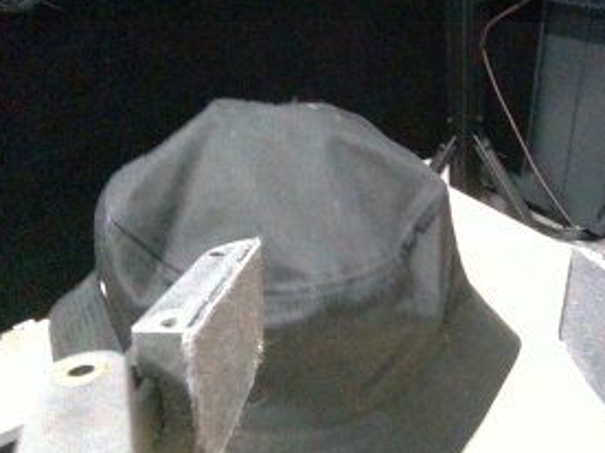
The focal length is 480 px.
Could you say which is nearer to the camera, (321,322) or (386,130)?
(321,322)

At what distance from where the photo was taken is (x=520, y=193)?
1506 mm

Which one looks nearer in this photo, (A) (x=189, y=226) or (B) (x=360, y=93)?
(A) (x=189, y=226)

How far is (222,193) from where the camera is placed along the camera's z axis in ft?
0.701

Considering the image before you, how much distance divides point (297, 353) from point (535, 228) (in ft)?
4.850

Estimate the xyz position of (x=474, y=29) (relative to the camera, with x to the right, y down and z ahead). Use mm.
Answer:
(479, -550, 1280)

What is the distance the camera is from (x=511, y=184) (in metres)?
1.464

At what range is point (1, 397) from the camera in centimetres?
47.9

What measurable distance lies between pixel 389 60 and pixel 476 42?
0.829 feet

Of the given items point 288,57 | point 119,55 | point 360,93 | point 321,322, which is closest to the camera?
point 321,322

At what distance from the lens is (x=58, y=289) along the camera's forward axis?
1189mm

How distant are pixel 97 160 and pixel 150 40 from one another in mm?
285

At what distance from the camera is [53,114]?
103.8 centimetres

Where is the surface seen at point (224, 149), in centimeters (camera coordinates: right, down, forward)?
(-3.4, -3.4, 21.9)

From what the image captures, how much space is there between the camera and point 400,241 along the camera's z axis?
21.9 centimetres

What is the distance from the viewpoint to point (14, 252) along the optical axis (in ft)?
3.630

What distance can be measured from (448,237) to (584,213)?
53.70 inches

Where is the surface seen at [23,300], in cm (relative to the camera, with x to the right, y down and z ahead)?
(-62.4, 16.9, 115.9)

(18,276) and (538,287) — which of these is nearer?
(538,287)

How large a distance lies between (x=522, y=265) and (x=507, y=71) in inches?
41.37

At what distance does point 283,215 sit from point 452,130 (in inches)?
54.52

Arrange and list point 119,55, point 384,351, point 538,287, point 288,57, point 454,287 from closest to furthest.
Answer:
point 384,351 → point 454,287 → point 538,287 → point 119,55 → point 288,57

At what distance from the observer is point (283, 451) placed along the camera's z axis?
0.240 m
